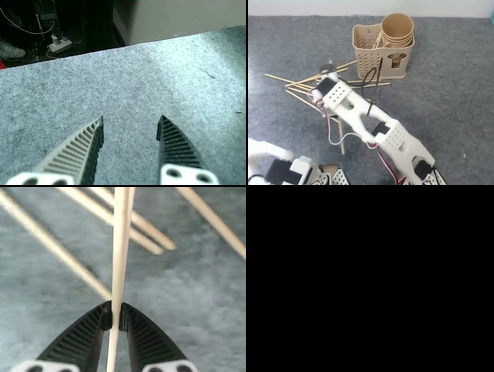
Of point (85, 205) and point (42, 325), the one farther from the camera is point (42, 325).
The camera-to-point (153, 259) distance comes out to 147 millimetres.
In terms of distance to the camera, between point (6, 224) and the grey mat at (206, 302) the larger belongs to the grey mat at (206, 302).
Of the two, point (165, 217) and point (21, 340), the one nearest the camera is point (165, 217).
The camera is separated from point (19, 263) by 151 millimetres.
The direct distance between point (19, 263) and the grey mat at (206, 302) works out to 164 millimetres.
